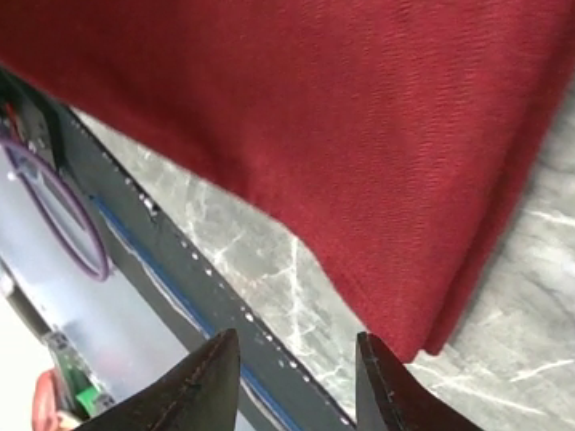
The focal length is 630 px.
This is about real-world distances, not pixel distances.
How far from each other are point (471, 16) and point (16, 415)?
2563 mm

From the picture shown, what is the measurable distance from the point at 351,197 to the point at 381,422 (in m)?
0.137

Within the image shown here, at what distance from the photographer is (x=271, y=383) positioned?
38.1cm

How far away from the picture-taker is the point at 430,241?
0.188 metres

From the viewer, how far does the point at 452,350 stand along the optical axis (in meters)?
0.230

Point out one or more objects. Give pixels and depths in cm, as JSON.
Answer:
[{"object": "napkin", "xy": [321, 50], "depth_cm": 20.8}]

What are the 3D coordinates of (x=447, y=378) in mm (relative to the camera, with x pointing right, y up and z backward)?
(63, -64, -241)

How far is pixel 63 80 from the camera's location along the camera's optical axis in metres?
0.256

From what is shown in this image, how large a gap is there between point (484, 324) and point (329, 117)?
0.089 meters

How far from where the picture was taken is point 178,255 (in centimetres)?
40.4

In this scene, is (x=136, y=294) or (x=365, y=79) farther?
(x=136, y=294)

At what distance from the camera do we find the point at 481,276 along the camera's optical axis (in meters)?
0.202

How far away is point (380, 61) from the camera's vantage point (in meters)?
0.188

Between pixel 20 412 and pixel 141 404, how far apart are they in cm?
255.2

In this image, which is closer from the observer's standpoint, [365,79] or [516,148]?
[516,148]

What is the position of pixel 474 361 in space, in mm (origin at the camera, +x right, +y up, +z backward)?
(68, -53, -223)

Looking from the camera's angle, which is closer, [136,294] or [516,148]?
[516,148]

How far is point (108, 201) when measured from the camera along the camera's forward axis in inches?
18.12
